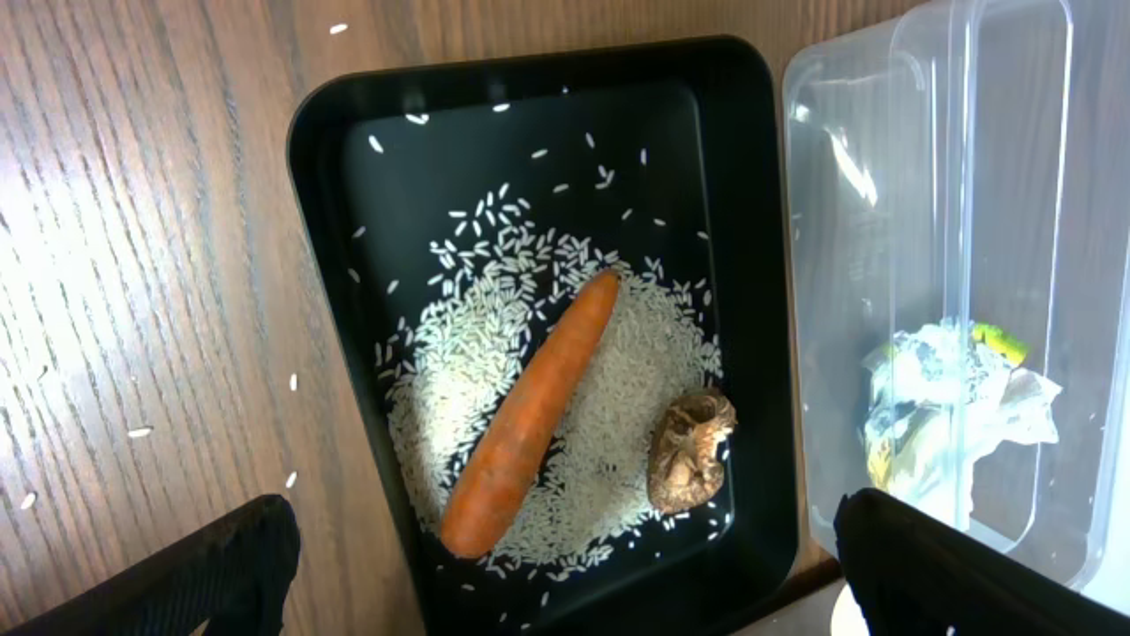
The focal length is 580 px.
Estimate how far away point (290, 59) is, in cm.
19.6
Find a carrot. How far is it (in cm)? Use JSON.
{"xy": [497, 479], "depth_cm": 23.1}
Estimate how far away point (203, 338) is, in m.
0.204
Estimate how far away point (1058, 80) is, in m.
0.283
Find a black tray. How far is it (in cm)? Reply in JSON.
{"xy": [673, 98], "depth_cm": 25.8}
